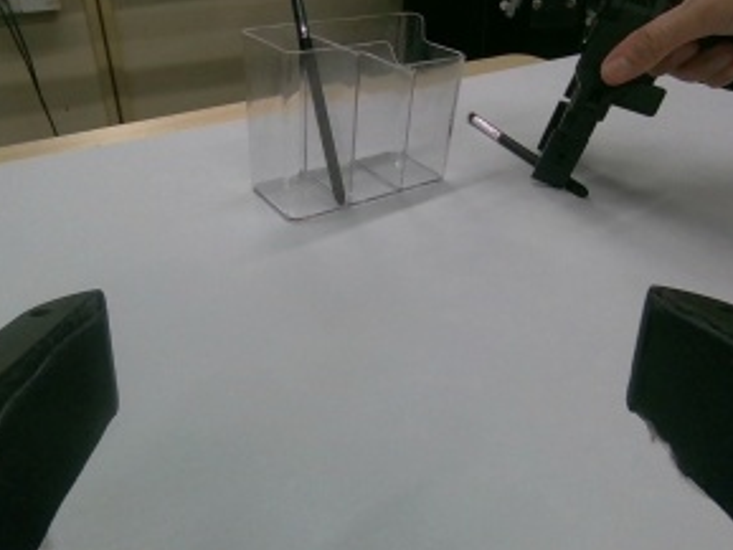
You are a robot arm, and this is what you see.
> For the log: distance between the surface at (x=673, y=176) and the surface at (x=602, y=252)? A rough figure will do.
14cm.
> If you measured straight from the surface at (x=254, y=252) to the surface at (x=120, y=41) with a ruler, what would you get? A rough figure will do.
132cm.
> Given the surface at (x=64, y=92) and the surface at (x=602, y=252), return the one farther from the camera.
The surface at (x=64, y=92).
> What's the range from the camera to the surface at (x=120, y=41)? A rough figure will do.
135cm.
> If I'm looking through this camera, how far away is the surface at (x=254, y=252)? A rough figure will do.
31cm.
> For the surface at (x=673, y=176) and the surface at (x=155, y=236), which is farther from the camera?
The surface at (x=673, y=176).
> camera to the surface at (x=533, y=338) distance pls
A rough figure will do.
26cm.
